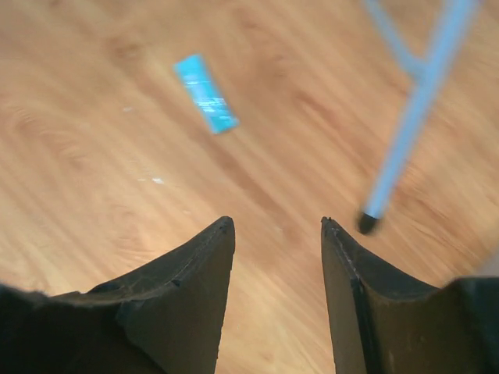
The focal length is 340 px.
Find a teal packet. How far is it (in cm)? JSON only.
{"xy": [190, 70], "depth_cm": 30.8}
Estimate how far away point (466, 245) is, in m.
0.33
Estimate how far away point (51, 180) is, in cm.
28.5
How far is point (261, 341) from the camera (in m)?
0.29
